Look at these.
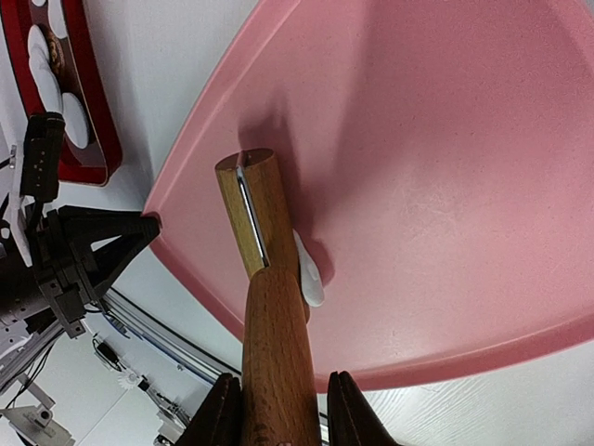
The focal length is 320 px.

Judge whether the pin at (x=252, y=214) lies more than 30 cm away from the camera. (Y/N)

N

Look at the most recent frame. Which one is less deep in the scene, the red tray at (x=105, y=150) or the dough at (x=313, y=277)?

the dough

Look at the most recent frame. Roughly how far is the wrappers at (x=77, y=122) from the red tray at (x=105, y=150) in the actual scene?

5.8 cm

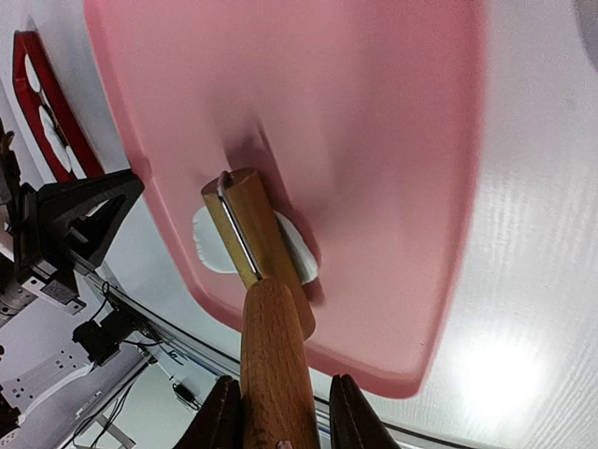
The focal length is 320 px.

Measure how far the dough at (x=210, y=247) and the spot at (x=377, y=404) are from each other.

19.9 cm

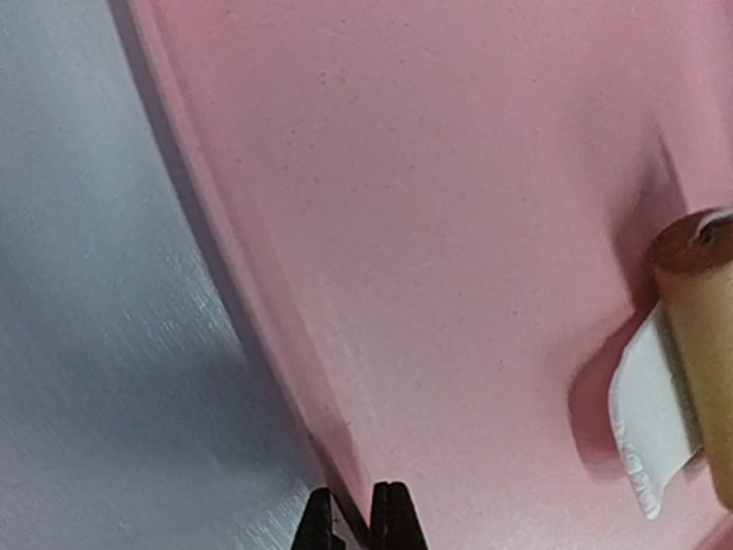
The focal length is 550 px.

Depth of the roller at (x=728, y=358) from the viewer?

11.5 cm

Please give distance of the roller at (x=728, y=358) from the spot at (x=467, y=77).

9.4 cm

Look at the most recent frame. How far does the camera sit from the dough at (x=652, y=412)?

12.8 cm

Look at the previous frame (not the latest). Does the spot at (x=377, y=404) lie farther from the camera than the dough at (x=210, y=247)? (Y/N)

Y

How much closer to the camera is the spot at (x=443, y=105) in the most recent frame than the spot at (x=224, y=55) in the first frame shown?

2.3 cm

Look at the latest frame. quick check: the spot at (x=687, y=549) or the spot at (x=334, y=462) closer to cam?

the spot at (x=334, y=462)

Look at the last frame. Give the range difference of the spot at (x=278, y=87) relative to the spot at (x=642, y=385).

-3.4 cm

